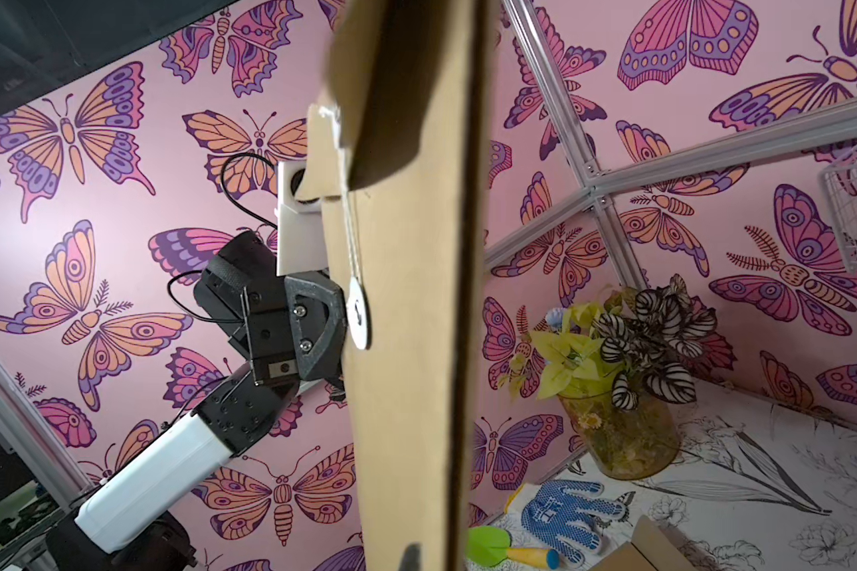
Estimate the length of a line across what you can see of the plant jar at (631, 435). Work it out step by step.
Real span ≈ 15.2 cm
Opposite edges: (583, 438), (679, 434)
Apparent span = √((679 − 583)² + (438 − 434)²) = 96 px
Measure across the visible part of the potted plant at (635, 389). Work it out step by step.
Real span ≈ 27.7 cm
Opposite edges: (610, 294), (658, 471)
Apparent span = √((658 − 610)² + (471 − 294)²) = 183 px
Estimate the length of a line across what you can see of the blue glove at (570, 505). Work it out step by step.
Real span ≈ 12.5 cm
Opposite edges: (543, 541), (589, 481)
Apparent span = √((589 − 543)² + (541 − 481)²) = 76 px
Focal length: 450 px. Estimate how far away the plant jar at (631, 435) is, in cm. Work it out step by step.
Depth = focal length × real span ÷ apparent span = 450 × 15.2 ÷ 96 = 71.2 cm
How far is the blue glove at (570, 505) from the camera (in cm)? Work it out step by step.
Depth = focal length × real span ÷ apparent span = 450 × 12.5 ÷ 76 = 74.0 cm
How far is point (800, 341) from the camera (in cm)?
64.6
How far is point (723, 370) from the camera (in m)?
0.823
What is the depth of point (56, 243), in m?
0.688
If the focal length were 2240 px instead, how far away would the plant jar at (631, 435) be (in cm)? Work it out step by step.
Depth = focal length × real span ÷ apparent span = 2240 × 15.2 ÷ 96 = 354.7 cm
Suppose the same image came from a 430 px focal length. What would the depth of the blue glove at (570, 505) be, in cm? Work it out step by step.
Depth = focal length × real span ÷ apparent span = 430 × 12.5 ÷ 76 = 70.7 cm
